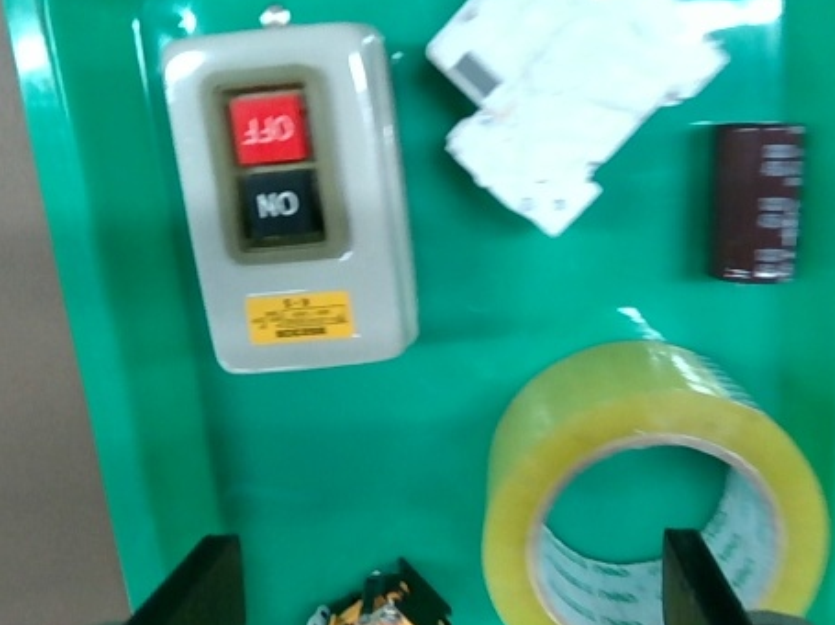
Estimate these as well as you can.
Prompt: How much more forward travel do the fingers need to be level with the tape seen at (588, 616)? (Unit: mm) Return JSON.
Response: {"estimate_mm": 76}

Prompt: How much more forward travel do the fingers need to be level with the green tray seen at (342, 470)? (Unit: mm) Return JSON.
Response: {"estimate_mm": 105}

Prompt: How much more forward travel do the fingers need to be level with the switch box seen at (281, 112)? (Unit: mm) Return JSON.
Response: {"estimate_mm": 35}

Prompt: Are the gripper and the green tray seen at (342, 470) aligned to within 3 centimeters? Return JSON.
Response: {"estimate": false}

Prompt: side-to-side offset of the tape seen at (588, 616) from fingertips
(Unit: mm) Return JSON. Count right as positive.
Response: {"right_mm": 40}

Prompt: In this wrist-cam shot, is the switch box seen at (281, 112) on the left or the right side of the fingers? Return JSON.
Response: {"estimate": "left"}

